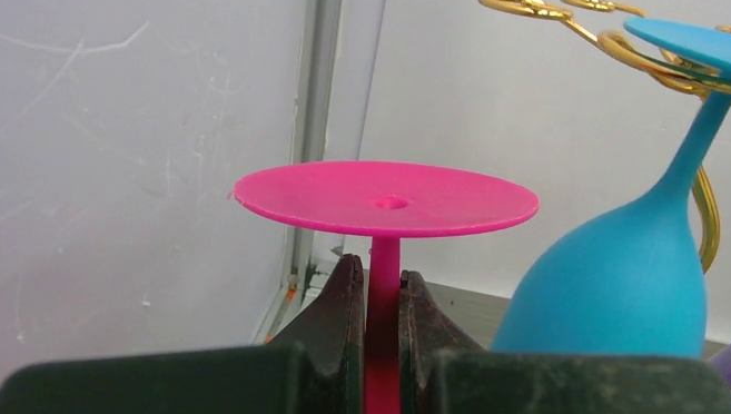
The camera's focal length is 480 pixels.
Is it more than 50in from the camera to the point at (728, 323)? nope
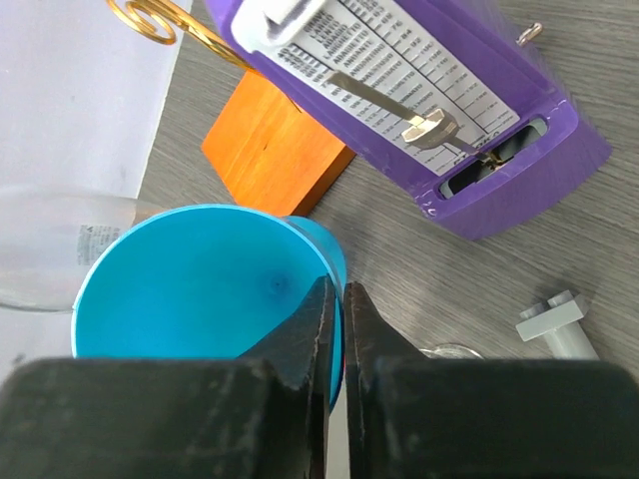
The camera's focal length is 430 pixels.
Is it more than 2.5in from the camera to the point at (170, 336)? yep
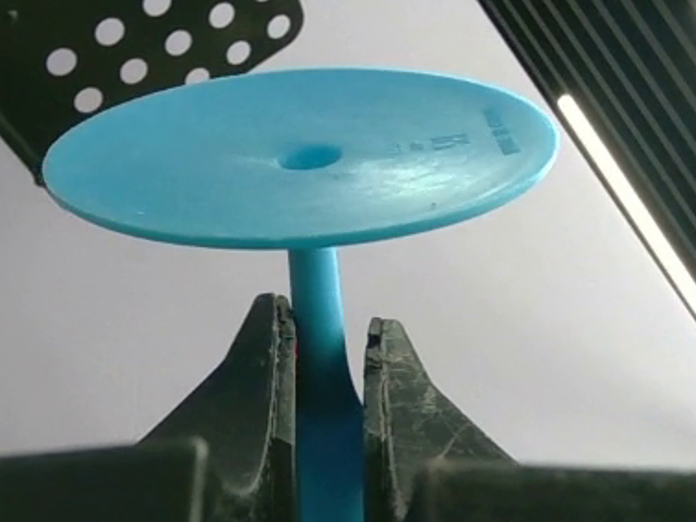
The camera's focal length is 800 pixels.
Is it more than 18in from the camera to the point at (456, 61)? yep
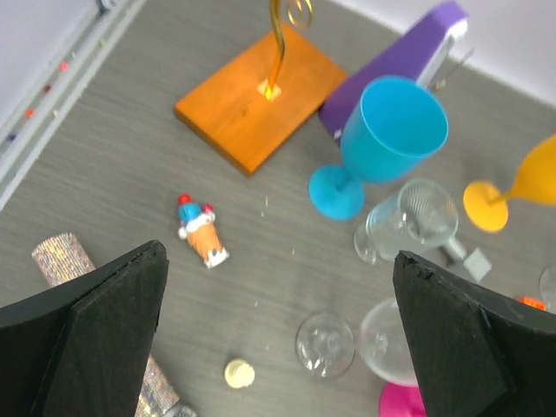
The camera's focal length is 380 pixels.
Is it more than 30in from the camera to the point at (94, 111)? nope
